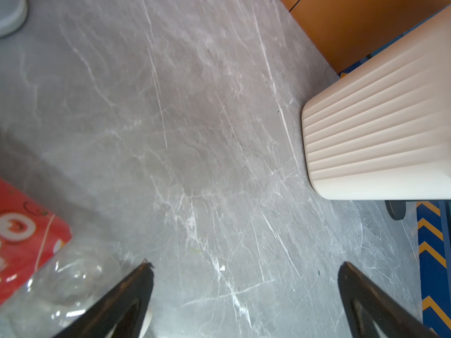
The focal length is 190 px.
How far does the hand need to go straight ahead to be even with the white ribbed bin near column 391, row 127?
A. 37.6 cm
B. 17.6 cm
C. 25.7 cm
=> B
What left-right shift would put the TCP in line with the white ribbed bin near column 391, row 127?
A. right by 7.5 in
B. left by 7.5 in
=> A
